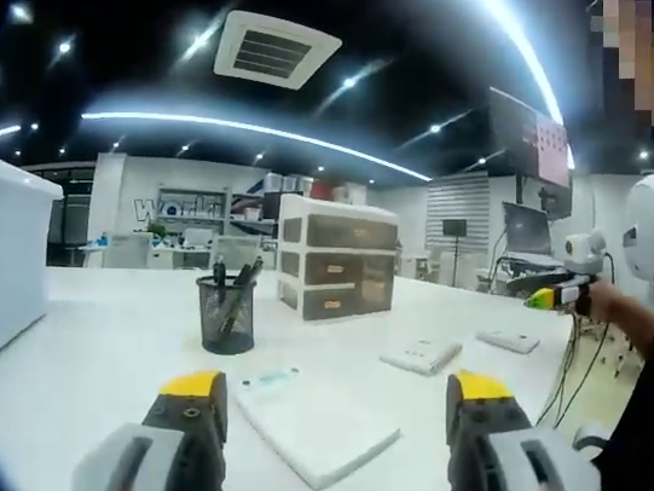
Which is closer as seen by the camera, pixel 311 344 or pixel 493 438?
pixel 493 438

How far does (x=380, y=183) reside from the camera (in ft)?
20.79

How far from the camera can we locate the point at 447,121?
3.11 metres

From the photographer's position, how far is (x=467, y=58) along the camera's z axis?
1.77m

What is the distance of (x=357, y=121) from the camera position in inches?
138.46

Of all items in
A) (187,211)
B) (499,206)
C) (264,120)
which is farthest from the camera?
(187,211)

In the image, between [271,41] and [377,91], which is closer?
[271,41]

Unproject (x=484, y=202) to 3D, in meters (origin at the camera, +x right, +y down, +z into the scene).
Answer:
(3.193, -0.909, 4.448)

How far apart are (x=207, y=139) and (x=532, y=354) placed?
513.0 cm

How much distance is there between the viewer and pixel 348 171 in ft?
18.97

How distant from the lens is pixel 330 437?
15.1 cm

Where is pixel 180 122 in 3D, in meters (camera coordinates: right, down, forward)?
(-2.454, -2.064, 3.393)

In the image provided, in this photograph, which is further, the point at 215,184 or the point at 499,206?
the point at 215,184

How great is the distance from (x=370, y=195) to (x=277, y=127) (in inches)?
142.10

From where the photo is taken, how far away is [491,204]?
432.4 centimetres

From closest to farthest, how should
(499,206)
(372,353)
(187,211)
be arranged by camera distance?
(372,353) < (499,206) < (187,211)

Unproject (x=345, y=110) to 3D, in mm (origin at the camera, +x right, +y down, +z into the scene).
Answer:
(239, -1901, 3232)

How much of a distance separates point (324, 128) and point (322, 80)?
123.1 centimetres

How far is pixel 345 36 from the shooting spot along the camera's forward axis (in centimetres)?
182.2

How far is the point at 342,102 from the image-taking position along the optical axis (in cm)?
301.3

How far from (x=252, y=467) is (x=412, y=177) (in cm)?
608.2

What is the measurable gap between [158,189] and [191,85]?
8.851ft

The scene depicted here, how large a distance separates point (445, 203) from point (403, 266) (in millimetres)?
2078
